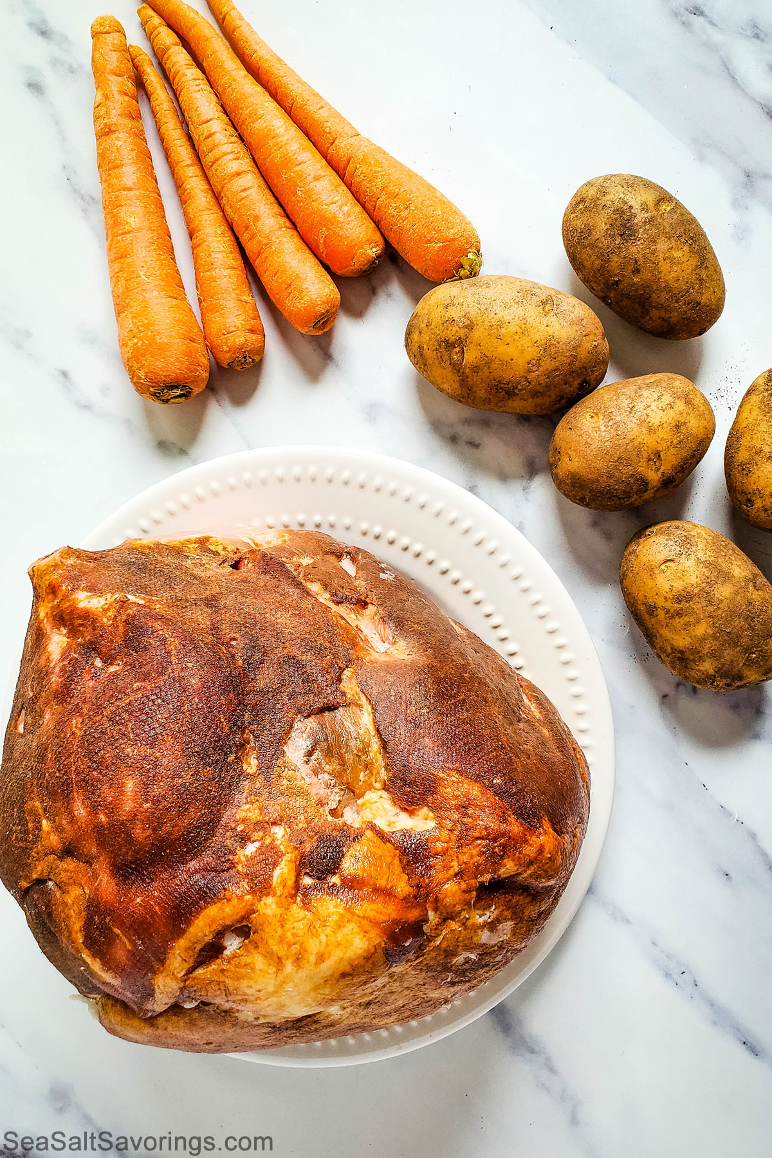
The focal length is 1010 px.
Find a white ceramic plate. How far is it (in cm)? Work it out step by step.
Location: (457, 585)
Endpoints: (318, 446), (554, 942)
Span in the image = √((554 − 318)² + (942 − 446)²) = 549 px
Actual span ≈ 24.7 cm
Distance from the camera = focal length × actual span / span in the image = 1010 × 24.7 / 549 = 45.4 cm
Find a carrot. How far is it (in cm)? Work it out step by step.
Location: (140, 235)
Endpoints: (98, 17), (172, 399)
Span in the image = √((172 − 98)² + (399 − 17)²) = 389 px
Actual span ≈ 18.2 cm
Distance from the camera = focal length × actual span / span in the image = 1010 × 18.2 / 389 = 47.3 cm
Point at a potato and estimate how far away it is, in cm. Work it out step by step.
Location: (507, 344)
Endpoints: (408, 328), (606, 360)
Span in the image = √((606 − 408)² + (360 − 328)²) = 201 px
Actual span ≈ 8.8 cm
Distance from the camera = focal length × actual span / span in the image = 1010 × 8.8 / 201 = 44.2 cm
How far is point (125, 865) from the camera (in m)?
0.33
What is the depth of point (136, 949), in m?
0.33
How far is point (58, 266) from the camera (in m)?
0.49
